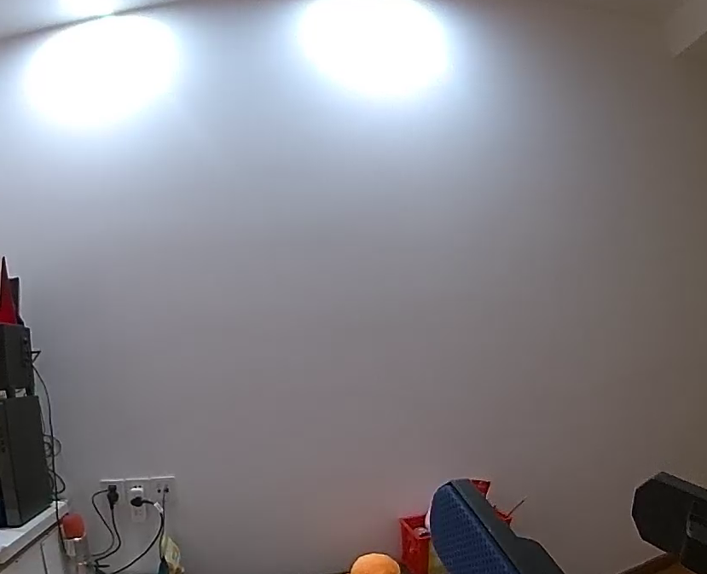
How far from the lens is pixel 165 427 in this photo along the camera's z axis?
1.528 m

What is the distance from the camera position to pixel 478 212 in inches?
74.08

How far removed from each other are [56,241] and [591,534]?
2286 millimetres

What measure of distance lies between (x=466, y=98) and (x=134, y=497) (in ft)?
6.182

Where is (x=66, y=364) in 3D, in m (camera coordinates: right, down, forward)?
(-0.916, 0.246, 1.493)

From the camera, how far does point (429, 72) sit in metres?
1.952

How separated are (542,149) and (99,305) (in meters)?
1.775

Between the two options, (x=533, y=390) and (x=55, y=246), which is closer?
(x=55, y=246)

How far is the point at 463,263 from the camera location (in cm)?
183.3

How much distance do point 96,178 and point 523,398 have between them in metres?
1.682

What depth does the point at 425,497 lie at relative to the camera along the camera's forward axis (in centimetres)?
167.0

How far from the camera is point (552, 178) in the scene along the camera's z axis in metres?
1.985

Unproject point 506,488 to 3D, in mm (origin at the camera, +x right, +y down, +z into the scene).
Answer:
(581, 688, 1738)

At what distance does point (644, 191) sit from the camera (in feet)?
6.881

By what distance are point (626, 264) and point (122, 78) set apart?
6.930ft

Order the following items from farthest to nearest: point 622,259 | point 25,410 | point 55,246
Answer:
point 622,259, point 55,246, point 25,410

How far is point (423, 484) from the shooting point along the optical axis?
167.5 centimetres

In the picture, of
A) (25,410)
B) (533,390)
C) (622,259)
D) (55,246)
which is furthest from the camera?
(622,259)

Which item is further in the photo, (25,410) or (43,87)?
(43,87)

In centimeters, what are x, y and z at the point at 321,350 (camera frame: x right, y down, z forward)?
(-10.2, 20.3, 167.4)

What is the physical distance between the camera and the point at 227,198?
1697 millimetres

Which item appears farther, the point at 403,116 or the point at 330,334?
the point at 403,116

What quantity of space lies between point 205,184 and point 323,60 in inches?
26.74
